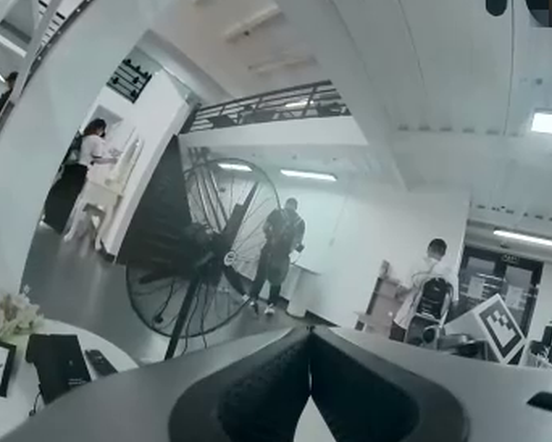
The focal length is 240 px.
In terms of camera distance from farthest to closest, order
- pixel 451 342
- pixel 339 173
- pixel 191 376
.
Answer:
1. pixel 339 173
2. pixel 451 342
3. pixel 191 376

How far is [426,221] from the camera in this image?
3087 millimetres

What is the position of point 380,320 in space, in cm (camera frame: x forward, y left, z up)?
(300.9, -138.1, -137.3)

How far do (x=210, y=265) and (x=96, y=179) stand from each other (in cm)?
282.5

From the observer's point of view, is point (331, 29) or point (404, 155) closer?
point (331, 29)

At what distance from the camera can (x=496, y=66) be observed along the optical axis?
1205 mm

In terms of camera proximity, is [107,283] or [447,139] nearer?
[447,139]

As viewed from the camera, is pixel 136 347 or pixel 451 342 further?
pixel 136 347

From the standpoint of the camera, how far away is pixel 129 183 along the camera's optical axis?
2881 mm

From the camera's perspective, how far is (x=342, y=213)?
12.508ft

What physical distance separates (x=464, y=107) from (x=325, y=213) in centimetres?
260.0

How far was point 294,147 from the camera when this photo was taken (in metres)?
3.63

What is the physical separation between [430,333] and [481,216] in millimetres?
4431

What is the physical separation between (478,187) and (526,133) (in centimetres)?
135.9

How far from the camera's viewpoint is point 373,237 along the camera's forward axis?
134.78 inches

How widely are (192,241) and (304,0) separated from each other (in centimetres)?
171.8

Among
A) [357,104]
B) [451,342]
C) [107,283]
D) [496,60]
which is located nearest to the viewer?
[451,342]

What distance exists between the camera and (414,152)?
8.456ft

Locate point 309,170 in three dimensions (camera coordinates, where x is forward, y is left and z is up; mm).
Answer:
(4287, -589, 918)

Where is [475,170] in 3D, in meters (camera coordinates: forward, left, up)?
(2.479, -2.546, 0.633)

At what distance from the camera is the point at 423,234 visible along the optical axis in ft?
10.03

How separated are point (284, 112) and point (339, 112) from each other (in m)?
1.09

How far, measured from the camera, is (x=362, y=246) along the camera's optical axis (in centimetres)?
348.0
